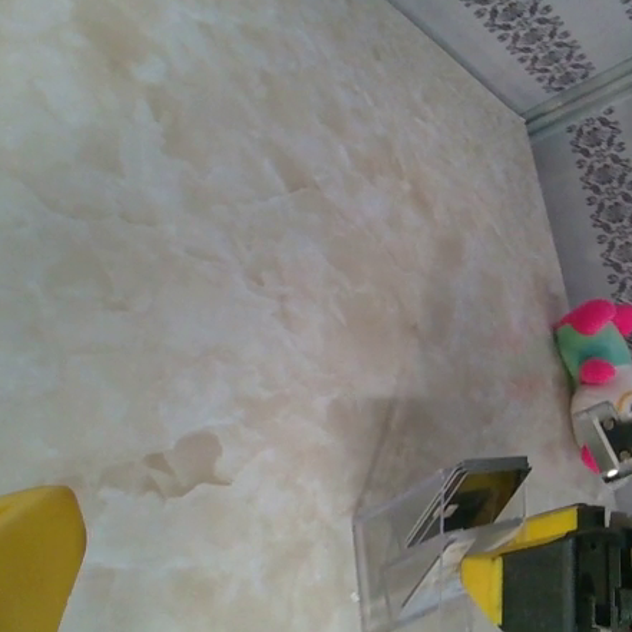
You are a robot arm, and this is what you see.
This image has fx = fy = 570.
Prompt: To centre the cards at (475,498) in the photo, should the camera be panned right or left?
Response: right

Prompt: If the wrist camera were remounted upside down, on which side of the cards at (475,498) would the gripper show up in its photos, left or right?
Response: right

